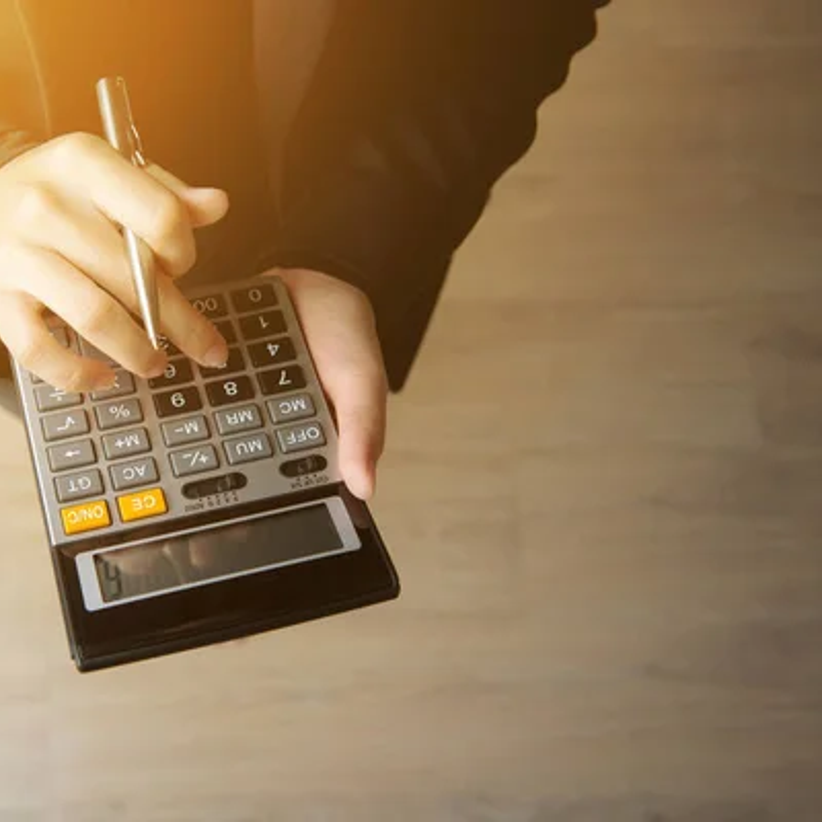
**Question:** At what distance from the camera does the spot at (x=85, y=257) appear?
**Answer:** The spot at (x=85, y=257) has a depth from the camera of 0.744m.

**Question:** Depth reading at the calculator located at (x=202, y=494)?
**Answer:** The depth of the calculator located at (x=202, y=494) is 0.789m.

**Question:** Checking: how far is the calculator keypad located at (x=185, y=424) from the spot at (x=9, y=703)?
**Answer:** The straight-line distance between the calculator keypad located at (x=185, y=424) and the spot at (x=9, y=703) is 0.331m.

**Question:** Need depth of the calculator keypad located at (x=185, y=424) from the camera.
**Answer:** Looking through the camera, the calculator keypad located at (x=185, y=424) is about 0.800m away.

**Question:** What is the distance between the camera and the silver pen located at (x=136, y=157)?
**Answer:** Looking through the camera, the silver pen located at (x=136, y=157) is about 0.761m away.

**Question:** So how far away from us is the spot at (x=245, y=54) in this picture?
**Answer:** Seen from the camera, the spot at (x=245, y=54) lies at a depth of 0.867m.

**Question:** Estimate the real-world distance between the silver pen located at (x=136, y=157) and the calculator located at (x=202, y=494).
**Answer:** The 3D distance between the silver pen located at (x=136, y=157) and the calculator located at (x=202, y=494) comes to 0.150m.

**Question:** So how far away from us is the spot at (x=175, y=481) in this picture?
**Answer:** In camera coordinates, the spot at (x=175, y=481) has a depth of 0.792m.

